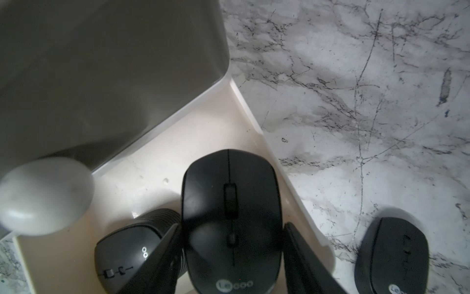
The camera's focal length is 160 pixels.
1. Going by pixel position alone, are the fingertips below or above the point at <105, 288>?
above
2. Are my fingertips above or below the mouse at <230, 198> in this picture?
below
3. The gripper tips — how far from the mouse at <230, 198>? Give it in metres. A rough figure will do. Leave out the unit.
0.03
